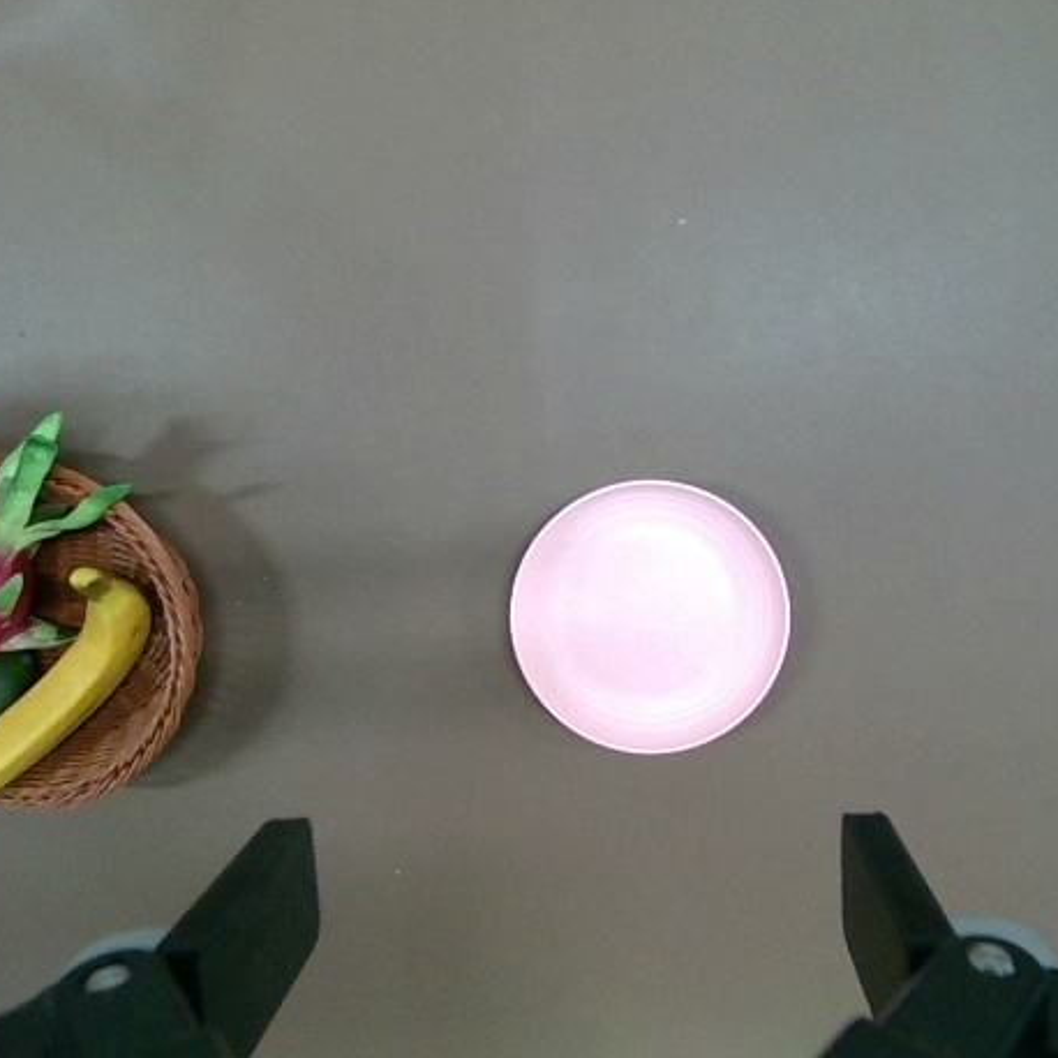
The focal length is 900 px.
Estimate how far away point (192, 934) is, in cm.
11.4
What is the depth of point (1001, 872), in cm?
66.6
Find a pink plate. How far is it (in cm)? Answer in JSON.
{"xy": [647, 615], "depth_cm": 64.5}
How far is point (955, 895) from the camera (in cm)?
66.9
